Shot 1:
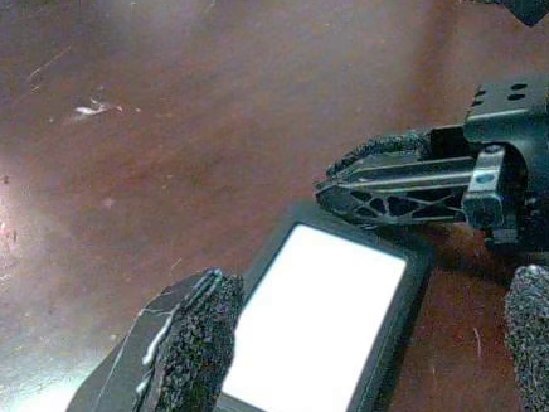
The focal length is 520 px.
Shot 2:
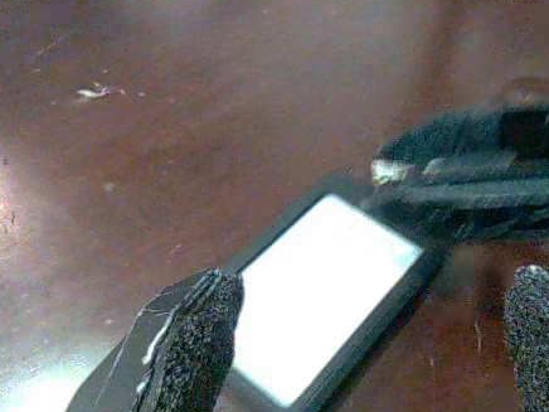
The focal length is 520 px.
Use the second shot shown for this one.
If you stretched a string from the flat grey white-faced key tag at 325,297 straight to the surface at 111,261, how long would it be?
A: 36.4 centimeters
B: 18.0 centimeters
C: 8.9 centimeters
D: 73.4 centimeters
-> C
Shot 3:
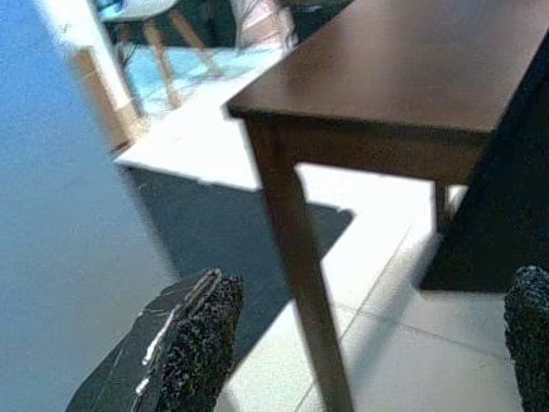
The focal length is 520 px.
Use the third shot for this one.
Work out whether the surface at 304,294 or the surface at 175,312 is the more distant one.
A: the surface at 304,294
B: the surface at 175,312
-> A
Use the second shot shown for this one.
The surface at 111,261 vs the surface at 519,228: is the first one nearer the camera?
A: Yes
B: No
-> B
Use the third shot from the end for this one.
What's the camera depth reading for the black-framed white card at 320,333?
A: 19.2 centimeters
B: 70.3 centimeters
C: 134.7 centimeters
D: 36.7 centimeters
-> A
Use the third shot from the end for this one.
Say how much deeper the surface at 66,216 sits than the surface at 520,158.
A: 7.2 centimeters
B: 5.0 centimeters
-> A
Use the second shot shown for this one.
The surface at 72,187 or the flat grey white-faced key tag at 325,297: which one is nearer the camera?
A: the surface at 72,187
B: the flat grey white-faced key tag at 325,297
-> B
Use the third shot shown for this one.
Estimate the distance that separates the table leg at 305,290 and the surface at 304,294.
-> 0.8 centimeters
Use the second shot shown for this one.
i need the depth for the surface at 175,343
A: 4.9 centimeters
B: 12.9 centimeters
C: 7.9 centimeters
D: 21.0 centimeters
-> C
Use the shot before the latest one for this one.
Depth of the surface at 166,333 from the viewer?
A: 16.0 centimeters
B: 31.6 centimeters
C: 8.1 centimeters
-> C
